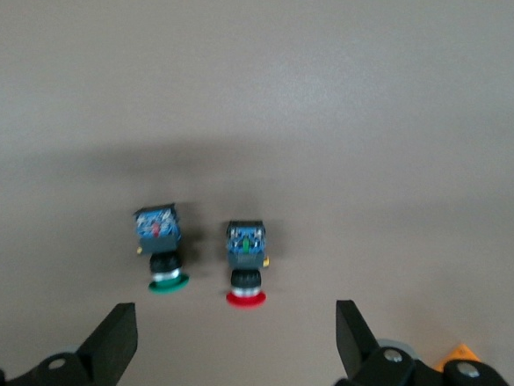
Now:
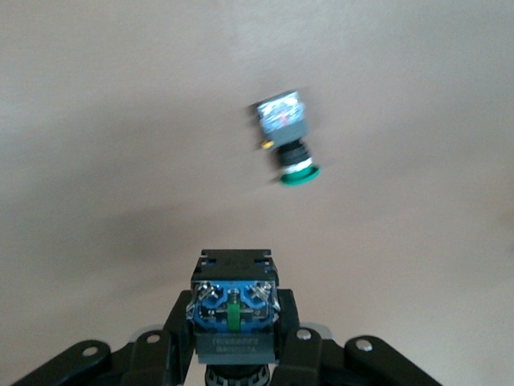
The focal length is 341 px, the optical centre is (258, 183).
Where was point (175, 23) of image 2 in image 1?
[80, 129]
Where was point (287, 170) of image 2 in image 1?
[156, 277]
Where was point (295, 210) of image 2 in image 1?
[170, 312]
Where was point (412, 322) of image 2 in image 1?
out of view
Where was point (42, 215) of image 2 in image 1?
out of view
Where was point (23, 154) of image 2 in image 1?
out of view
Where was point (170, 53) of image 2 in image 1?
[73, 152]
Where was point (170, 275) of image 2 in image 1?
[39, 349]
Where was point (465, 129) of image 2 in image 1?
[349, 268]
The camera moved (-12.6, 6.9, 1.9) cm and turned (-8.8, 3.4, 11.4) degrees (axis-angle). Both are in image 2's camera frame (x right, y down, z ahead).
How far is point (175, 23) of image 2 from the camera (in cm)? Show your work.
Same point in image 1: (80, 129)
Lens distortion: small
With the camera's turn undone = (80, 129) rotated by (8.8, -3.4, -11.4) degrees = (35, 112)
Parallax in x = 35 - 175 = -140 px
Pixels from centre = 35 - 258 = -223 px
Depth = (focal length * move right - pixels from centre * move ahead) / parallax = (341 * (-12.6) - (-223) * 1.9) / (-140) = (-4296.6 - (-423.7)) / (-140) = -3872.9 / (-140) = 27.7 cm
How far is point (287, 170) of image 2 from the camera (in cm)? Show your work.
Same point in image 1: (156, 277)
Lens distortion: small
With the camera's turn undone = (156, 277) rotated by (8.8, -3.4, -11.4) degrees = (153, 244)
Parallax in x = 153 - 287 = -134 px
Pixels from centre = 153 - 258 = -105 px
Depth = (focal length * move right - pixels from centre * move ahead) / parallax = (341 * (-12.6) - (-105) * 1.9) / (-134) = (-4296.6 - (-199.5)) / (-134) = -4097.1 / (-134) = 30.6 cm
